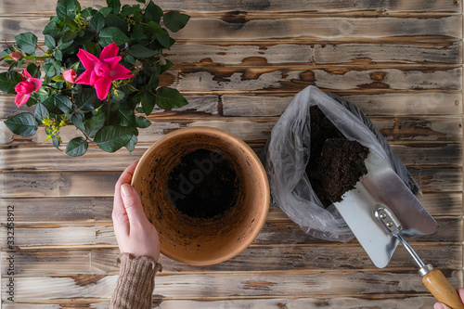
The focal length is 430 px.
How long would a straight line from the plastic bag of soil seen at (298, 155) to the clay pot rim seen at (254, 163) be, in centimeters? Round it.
The direct distance between the plastic bag of soil seen at (298, 155) and the clay pot rim seen at (254, 163) works out to 8 cm.
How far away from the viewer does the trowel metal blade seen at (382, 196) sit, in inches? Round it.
Measured from the camera, the trowel metal blade seen at (382, 196) is 25 in away.
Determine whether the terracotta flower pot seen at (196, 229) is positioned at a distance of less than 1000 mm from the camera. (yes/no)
yes
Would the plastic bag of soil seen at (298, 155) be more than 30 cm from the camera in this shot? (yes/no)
yes
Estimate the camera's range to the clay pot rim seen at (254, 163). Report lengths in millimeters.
The clay pot rim seen at (254, 163) lies at roughly 590 mm from the camera.
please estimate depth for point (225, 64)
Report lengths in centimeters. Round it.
Point (225, 64) is at a depth of 70 cm.
